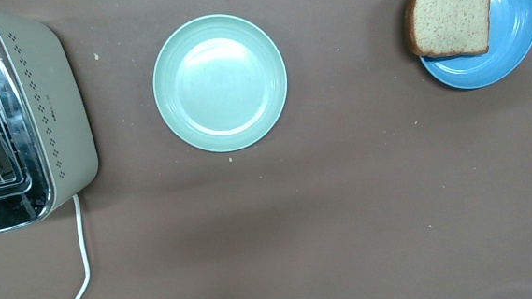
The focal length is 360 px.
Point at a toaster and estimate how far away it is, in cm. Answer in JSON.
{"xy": [18, 128], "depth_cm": 38.1}
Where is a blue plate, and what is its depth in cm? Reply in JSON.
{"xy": [515, 14], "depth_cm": 55.5}
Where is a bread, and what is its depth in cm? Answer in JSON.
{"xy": [446, 19], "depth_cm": 52.2}
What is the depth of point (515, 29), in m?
0.56
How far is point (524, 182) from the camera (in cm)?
64.2
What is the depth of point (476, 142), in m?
0.62
